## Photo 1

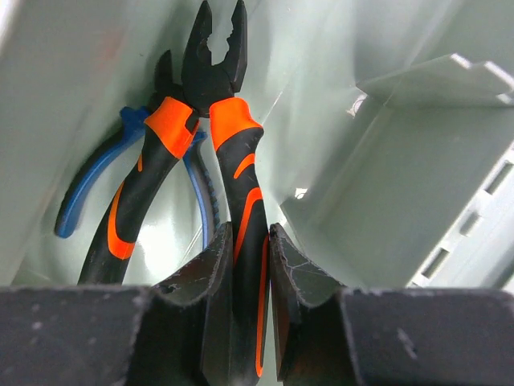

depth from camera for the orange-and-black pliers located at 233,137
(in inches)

Roughly 5.3 in.

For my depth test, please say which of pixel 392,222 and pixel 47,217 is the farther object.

Pixel 47,217.

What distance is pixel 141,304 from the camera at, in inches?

Roughly 1.3 in.

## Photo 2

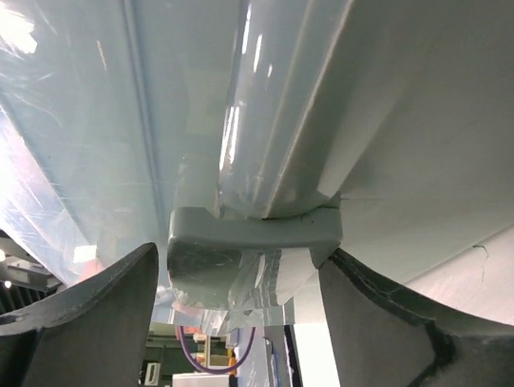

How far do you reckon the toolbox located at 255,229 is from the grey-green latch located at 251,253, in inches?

Roughly 0.4 in.

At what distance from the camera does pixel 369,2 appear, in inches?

Roughly 2.5 in.

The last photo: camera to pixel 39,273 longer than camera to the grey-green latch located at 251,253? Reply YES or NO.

YES.

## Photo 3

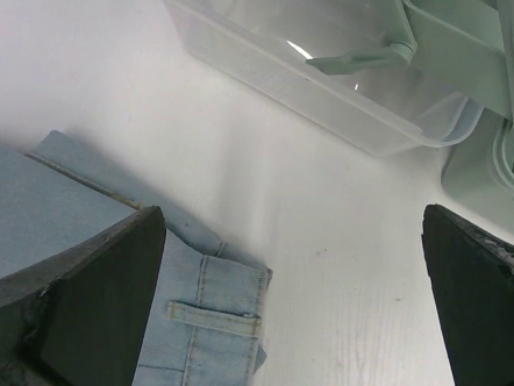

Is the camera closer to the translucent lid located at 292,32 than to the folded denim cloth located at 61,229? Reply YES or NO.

NO.

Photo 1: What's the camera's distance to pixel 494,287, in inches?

Roughly 5.8 in.

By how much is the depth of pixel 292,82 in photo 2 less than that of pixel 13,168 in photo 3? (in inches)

8.8 in.

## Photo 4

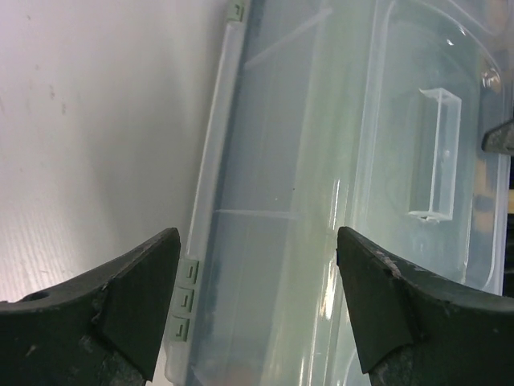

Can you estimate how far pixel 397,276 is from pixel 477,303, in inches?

Roughly 1.0 in.

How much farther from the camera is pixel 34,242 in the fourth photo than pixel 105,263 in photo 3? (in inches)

6.1 in.

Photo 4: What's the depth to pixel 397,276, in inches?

Roughly 3.4 in.

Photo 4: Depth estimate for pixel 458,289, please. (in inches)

Roughly 3.1 in.

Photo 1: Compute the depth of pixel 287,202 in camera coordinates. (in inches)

Roughly 9.2 in.

